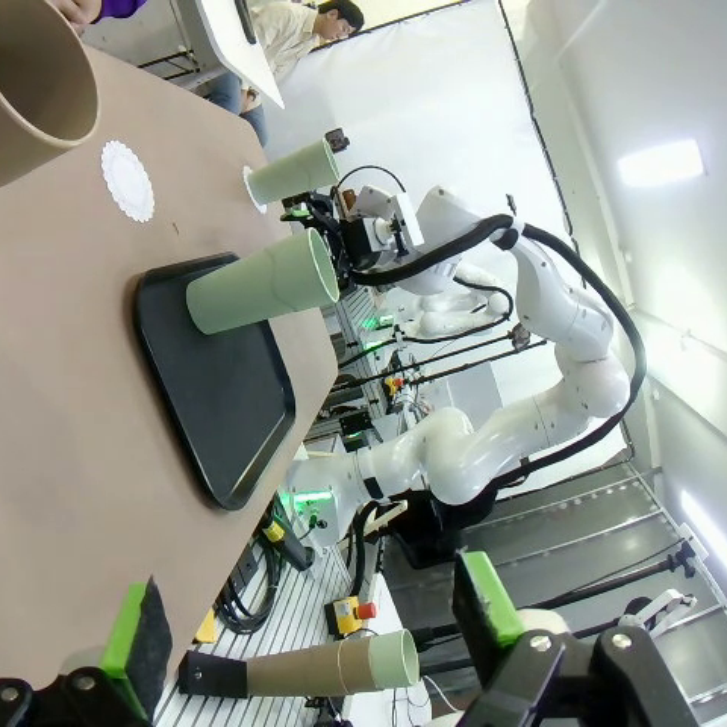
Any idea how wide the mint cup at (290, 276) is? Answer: 0.069 m
